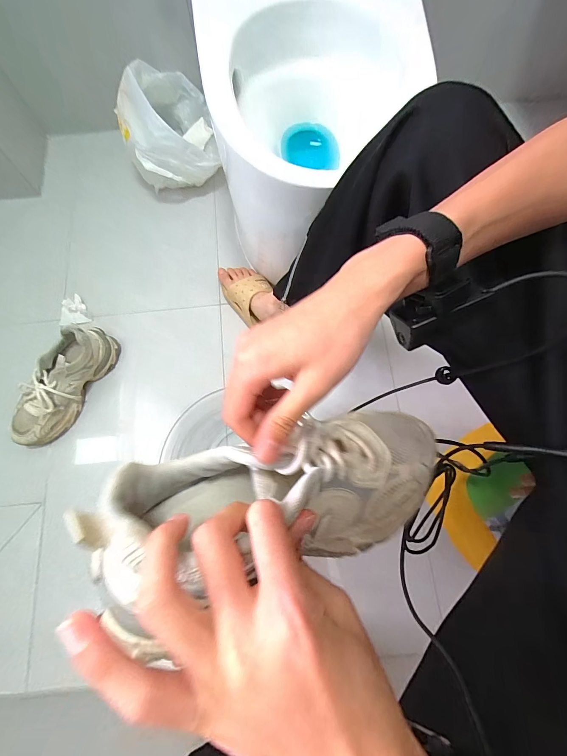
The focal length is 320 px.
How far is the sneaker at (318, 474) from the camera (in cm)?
22.8
